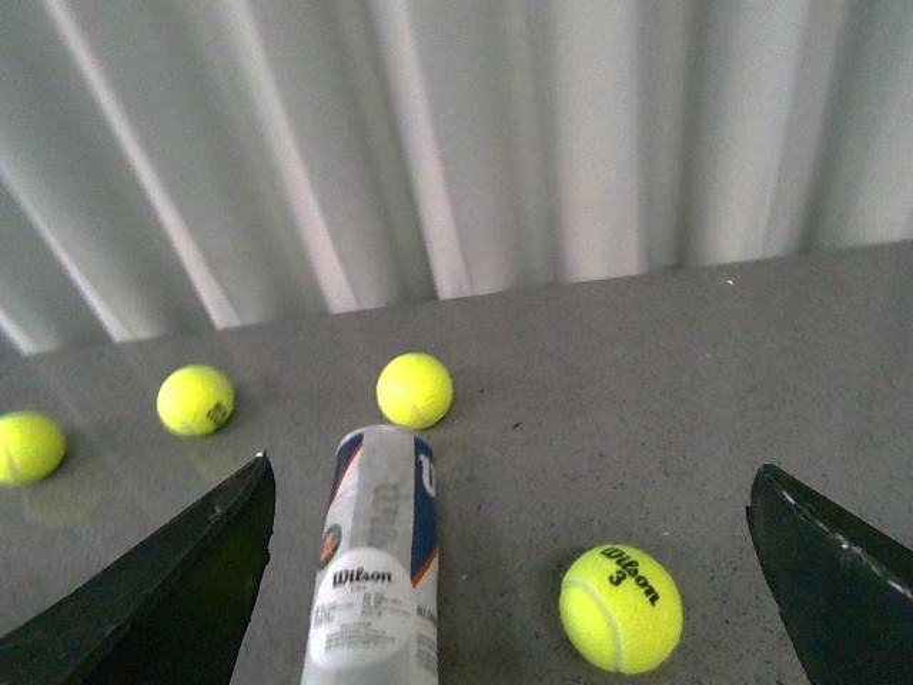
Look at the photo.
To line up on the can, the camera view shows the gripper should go down.
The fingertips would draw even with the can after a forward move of 14.9 cm.
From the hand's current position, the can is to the left.
